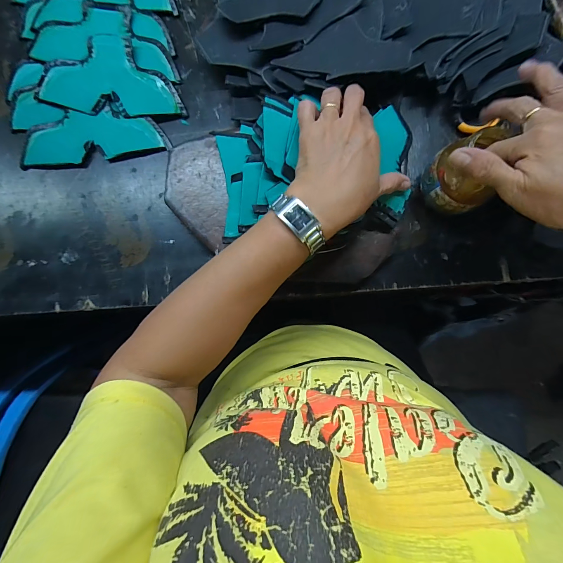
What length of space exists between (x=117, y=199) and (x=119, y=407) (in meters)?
0.254

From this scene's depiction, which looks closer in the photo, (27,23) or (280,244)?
(280,244)

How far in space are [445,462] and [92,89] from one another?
0.497 metres

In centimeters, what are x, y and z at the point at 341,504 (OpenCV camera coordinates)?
(3.3, 12.3, 16.3)

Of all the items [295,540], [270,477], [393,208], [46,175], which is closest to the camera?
[295,540]

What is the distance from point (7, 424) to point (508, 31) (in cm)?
95.2

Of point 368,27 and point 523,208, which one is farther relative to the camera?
point 368,27

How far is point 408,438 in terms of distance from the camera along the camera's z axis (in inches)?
7.94

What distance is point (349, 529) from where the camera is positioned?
5.90 inches

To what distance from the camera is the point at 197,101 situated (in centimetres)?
36.8

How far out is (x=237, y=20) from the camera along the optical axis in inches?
12.81

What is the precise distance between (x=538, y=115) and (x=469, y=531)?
0.305 meters

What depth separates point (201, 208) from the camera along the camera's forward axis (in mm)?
336

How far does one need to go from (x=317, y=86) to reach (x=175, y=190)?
0.194 meters

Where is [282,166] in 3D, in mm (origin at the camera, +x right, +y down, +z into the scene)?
(1, -114, 292)

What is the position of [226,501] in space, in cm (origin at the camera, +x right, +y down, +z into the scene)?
(-3.0, 12.2, 16.3)

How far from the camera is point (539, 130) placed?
0.747ft

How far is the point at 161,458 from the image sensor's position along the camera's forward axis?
0.193 m

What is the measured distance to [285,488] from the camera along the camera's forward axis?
16.8 cm

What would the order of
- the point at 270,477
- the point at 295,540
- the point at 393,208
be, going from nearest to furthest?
the point at 295,540 → the point at 270,477 → the point at 393,208

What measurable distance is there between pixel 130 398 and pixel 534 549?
24.8 centimetres

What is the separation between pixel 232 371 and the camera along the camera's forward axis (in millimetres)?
364

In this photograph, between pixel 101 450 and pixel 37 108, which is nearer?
pixel 101 450
